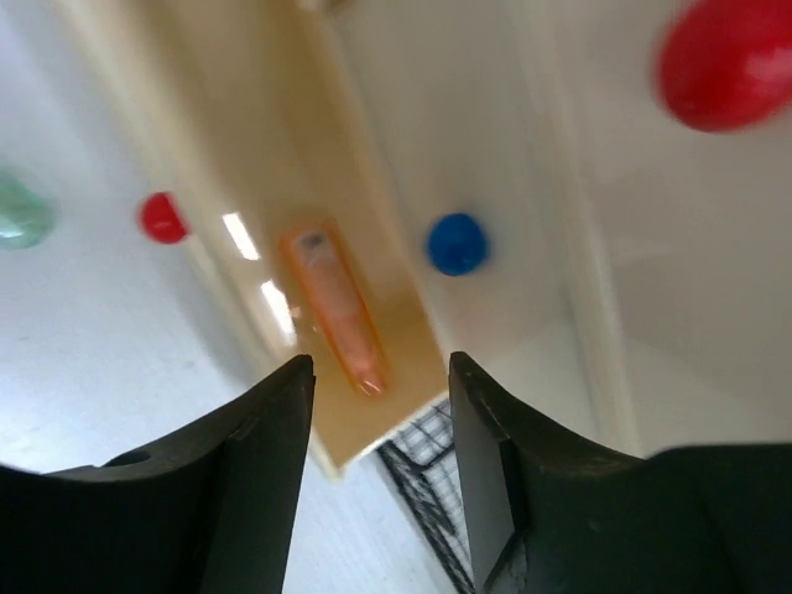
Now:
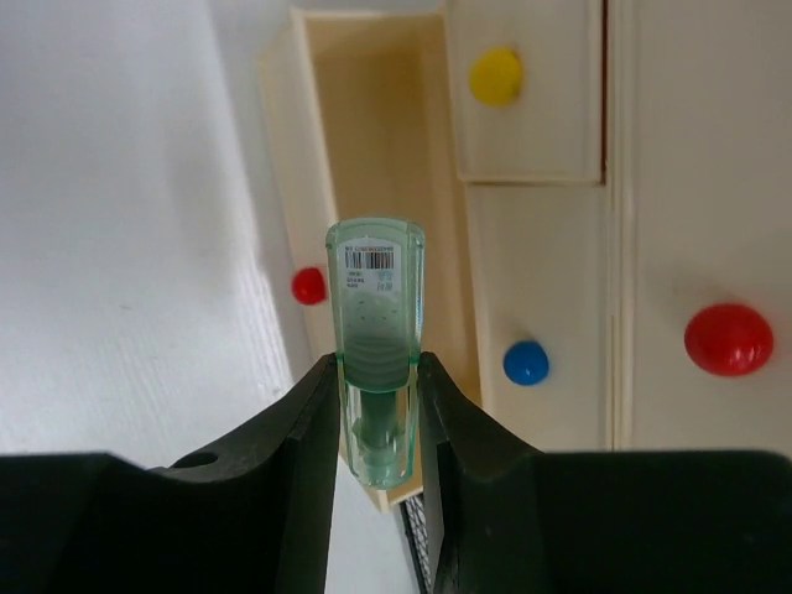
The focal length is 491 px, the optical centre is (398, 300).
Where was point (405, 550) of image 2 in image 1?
[402, 507]
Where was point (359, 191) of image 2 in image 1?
[221, 89]
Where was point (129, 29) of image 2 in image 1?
out of view
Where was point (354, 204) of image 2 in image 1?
[220, 108]
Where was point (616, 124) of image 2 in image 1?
out of view
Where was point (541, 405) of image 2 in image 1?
[492, 298]
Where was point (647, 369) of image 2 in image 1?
[615, 186]
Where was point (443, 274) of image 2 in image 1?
[363, 177]
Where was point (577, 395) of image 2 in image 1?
[530, 267]
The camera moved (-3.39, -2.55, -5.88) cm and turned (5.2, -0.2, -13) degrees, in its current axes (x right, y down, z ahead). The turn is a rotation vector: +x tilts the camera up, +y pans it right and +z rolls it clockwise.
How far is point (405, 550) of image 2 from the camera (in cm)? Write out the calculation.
Same point in image 1: (402, 507)
Lens distortion: small
Corrected for the turn = (402, 507) rotated by (-5.2, 0.2, 13) degrees = (350, 557)
Disparity in x = 350 − 405 = -55 px
Pixels from centre = 350 − 398 = -48 px
Depth = (focal length × move right − pixels from centre × move ahead) / disparity = (491 × (-3.39) − (-48) × (-5.88)) / (-55) = (-1664.49 − 282.24) / (-55) = -1946.73 / (-55) = 35.4 cm
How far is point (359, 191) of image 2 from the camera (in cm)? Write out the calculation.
Same point in image 1: (221, 89)
Lens distortion: small
Corrected for the turn = (221, 89) rotated by (-5.2, 0.2, 13) degrees = (274, 107)
Disparity in x = 274 − 359 = -85 px
Pixels from centre = 274 − 398 = -124 px
Depth = (focal length × move right − pixels from centre × move ahead) / disparity = (491 × (-3.39) − (-124) × (-5.88)) / (-85) = (-1664.49 − 729.12) / (-85) = -2393.61 / (-85) = 28.2 cm
